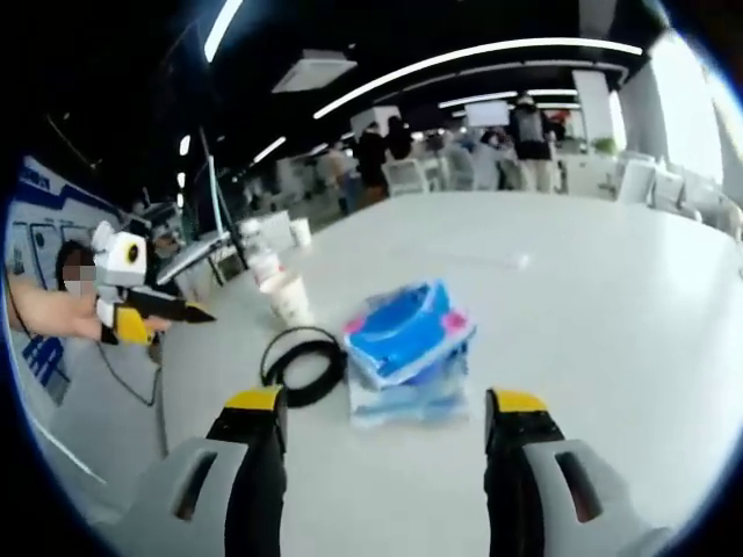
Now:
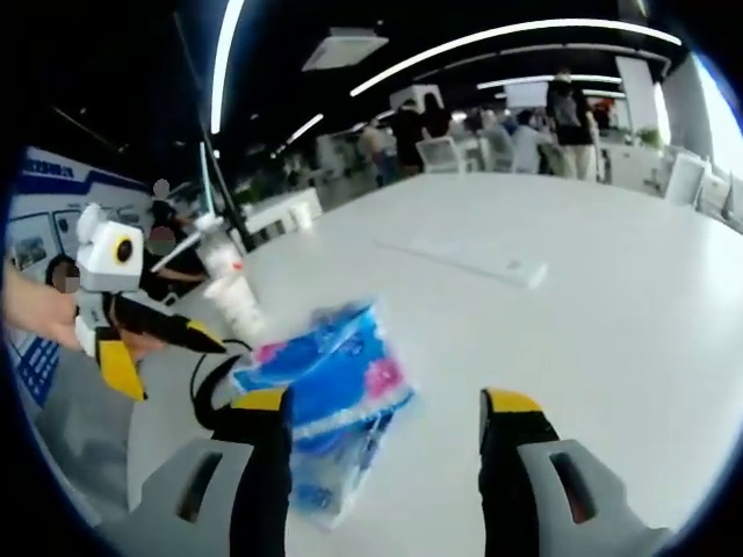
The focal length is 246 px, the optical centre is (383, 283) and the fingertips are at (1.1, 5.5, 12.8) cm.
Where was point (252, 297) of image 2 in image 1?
[305, 294]
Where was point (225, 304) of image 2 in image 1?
[283, 298]
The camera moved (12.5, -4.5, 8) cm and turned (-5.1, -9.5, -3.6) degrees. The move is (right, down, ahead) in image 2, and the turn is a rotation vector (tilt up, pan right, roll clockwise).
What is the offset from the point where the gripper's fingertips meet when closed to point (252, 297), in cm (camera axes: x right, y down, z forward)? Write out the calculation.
Match in image 1: (305, 294)
Lens distortion: too large to triangulate
Depth by eye ~ 30.9 cm
Right of the camera ~ -18.3 cm
Down from the camera ~ 1.9 cm
Offset = (right, down, depth) - fingertips = (-18.3, 1.9, 30.9) - (1.1, 5.5, 12.8) = (-19.4, -3.6, 18.1) cm
Is that point where the fingertips would close? no
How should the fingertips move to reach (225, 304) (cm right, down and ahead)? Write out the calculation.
Match in image 1: (283, 298)
Lens distortion: too large to triangulate
Depth by eye ~ 26.8 cm
Right of the camera ~ -20.2 cm
Down from the camera ~ 2.6 cm
Offset = (right, down, depth) - fingertips = (-20.2, 2.6, 26.8) - (1.1, 5.5, 12.8) = (-21.3, -2.9, 14.0) cm
Is that point where the fingertips would close? no
